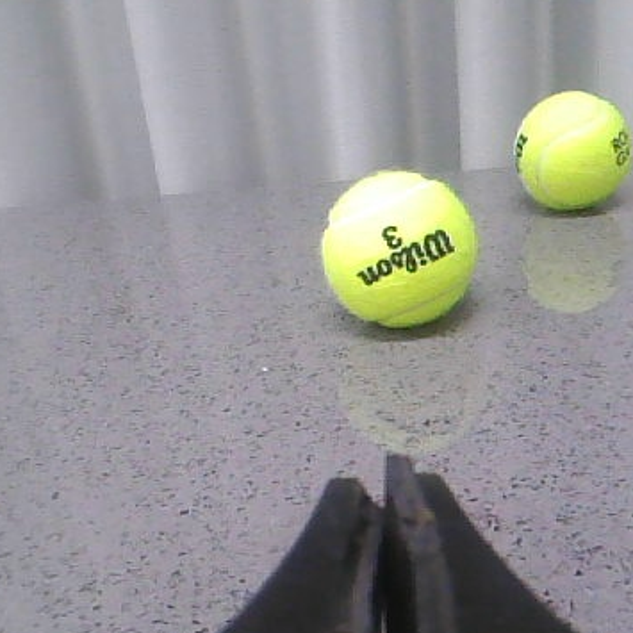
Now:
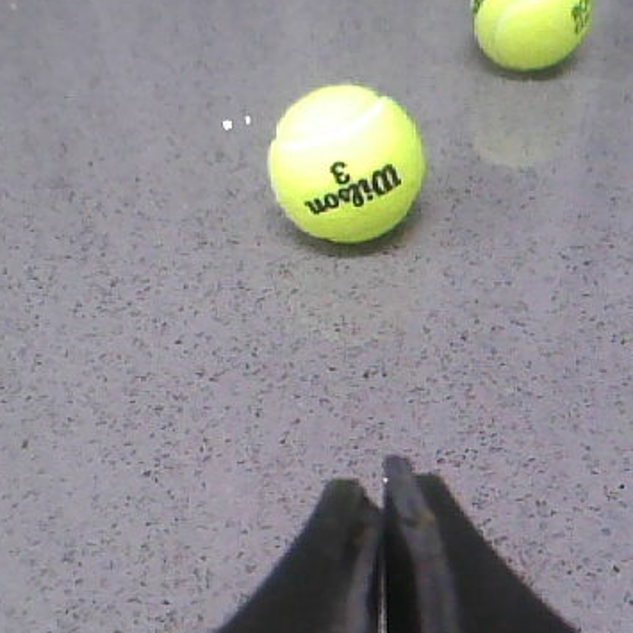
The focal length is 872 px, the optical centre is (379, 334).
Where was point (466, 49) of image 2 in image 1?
[513, 202]
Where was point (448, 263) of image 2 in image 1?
[509, 338]
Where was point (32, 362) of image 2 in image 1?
[74, 434]
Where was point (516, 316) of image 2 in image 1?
[587, 371]
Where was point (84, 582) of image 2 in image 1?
[103, 607]
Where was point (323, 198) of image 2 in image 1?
[376, 266]
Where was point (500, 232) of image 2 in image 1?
[562, 313]
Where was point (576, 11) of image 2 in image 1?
[616, 143]
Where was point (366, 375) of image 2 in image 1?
[427, 423]
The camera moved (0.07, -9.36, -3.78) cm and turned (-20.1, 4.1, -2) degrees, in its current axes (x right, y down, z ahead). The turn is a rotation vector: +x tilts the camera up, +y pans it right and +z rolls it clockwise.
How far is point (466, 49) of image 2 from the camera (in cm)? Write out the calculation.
Match in image 1: (513, 202)
Lens distortion: small
Corrected for the turn = (513, 202) rotated by (20.1, -4.1, 2) degrees = (473, -136)
Parallax in y = -136 - 49 = -185 px
Pixels from centre = -136 - 334 = -470 px
Depth = (focal length * move down - pixels from centre * move ahead) / parallax = (872 * (-9.36) - (-470) * (-3.78)) / (-185) = (-8161.92 - 1776.6) / (-185) = -9938.52 / (-185) = 53.7 cm
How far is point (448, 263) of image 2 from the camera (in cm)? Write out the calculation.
Match in image 1: (509, 338)
Lens distortion: small
Corrected for the turn = (509, 338) rotated by (20.1, -4.1, 2) degrees = (457, 25)
Parallax in y = 25 - 263 = -238 px
Pixels from centre = 25 - 334 = -309 px
Depth = (focal length * move down - pixels from centre * move ahead) / parallax = (872 * (-9.36) - (-309) * (-3.78)) / (-238) = (-8161.92 - 1168.02) / (-238) = -9329.94 / (-238) = 39.2 cm
